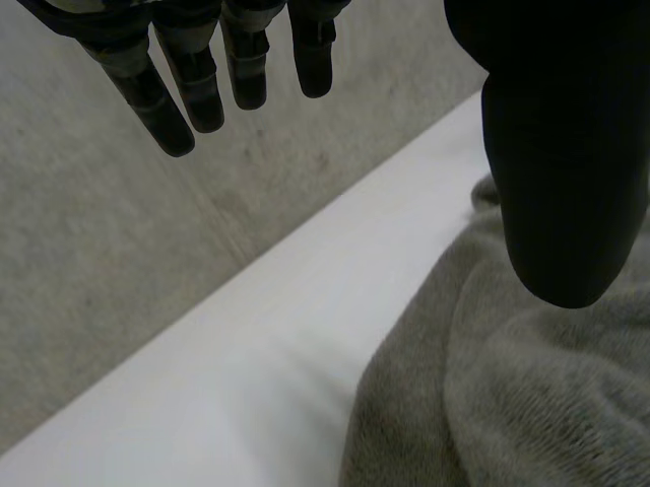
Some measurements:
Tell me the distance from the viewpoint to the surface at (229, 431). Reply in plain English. It's roughly 374 millimetres from the lens.
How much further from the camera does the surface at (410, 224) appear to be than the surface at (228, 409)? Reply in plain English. 120 millimetres more distance.
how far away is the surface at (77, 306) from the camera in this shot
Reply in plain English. About 545 millimetres.
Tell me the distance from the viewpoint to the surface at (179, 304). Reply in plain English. About 617 millimetres from the camera.
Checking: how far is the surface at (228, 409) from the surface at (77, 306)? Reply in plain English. I get 294 millimetres.
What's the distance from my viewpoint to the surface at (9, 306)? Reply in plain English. Looks like 505 millimetres.
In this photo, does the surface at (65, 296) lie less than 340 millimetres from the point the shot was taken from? nope
